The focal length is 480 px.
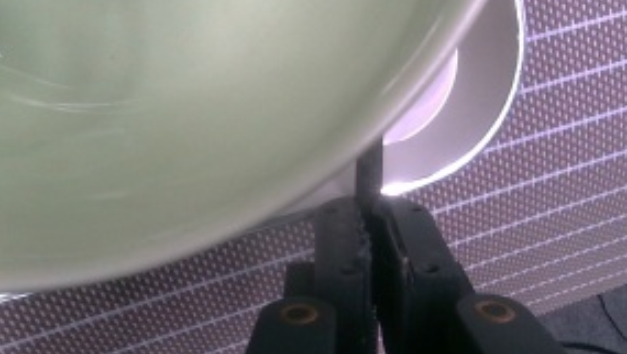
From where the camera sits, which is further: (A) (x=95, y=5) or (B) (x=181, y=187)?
(A) (x=95, y=5)

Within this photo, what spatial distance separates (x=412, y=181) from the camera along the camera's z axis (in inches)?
3.98

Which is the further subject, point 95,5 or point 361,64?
point 95,5

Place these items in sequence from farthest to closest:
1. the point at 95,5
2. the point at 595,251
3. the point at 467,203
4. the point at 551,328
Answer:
the point at 551,328 → the point at 595,251 → the point at 467,203 → the point at 95,5

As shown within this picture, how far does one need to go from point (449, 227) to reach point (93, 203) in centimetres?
10.0

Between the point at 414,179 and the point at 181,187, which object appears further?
the point at 414,179

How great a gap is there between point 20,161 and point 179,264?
2.03 inches

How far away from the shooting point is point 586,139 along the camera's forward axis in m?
0.13

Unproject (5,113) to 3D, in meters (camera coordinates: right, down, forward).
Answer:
(-0.056, -0.011, 0.088)

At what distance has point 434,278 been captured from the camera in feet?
0.24

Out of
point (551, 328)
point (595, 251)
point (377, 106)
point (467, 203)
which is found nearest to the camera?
point (377, 106)

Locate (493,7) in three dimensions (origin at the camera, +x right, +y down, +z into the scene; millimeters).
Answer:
(41, -39, 111)

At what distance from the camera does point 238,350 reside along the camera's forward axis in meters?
0.14

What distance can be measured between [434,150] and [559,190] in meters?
0.05

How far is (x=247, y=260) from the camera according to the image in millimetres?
123

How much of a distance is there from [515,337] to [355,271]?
0.03 meters

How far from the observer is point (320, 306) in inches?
2.79

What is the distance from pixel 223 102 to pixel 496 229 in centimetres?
9.2

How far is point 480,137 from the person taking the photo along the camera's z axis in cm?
11.0

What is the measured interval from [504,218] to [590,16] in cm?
5.9

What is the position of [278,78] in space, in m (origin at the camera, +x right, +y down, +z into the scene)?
(-0.006, -0.017, 0.083)

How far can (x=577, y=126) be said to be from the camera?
5.22 inches

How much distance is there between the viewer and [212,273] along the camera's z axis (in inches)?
4.83
